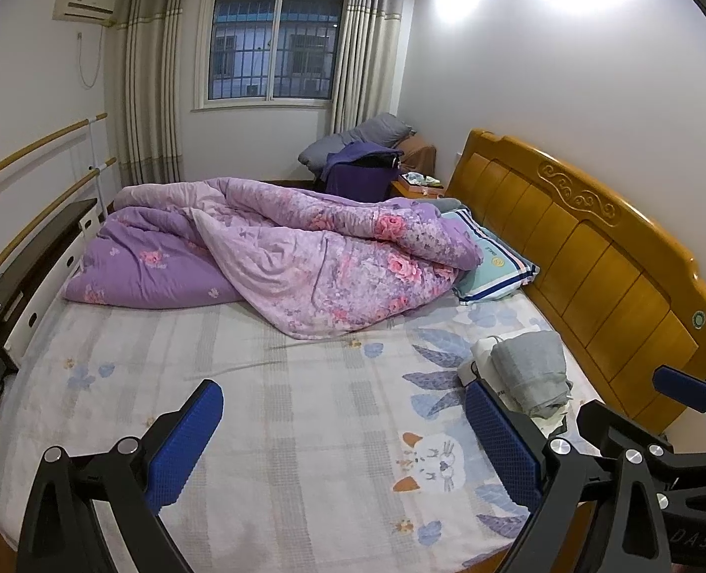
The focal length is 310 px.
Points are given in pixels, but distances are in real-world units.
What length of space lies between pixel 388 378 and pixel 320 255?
0.466 meters

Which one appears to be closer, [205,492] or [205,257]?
[205,492]

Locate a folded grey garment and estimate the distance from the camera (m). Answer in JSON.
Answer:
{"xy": [532, 369], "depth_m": 0.633}

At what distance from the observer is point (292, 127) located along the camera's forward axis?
286.1 centimetres

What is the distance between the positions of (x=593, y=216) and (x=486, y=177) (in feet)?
2.383

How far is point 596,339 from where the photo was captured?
32.71 inches

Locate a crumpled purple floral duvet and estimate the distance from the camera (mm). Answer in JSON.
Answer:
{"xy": [294, 254], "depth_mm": 1007}

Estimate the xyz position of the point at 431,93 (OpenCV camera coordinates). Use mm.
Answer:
(685, -1679, 2184)

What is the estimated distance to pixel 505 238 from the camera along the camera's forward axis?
134.9 centimetres

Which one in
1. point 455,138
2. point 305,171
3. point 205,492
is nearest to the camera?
point 205,492

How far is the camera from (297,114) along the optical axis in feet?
9.161

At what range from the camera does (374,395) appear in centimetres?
77.2

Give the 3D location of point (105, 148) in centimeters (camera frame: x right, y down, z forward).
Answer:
(-266.0, -154.0, 221.8)

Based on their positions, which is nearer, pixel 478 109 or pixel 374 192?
pixel 478 109

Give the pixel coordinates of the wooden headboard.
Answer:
[607, 275]

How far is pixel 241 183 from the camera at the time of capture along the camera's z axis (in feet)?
4.479

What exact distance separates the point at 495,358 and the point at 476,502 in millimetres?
370

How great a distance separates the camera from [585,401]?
766mm

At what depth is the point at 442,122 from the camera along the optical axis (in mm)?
2098

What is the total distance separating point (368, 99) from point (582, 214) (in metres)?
2.594
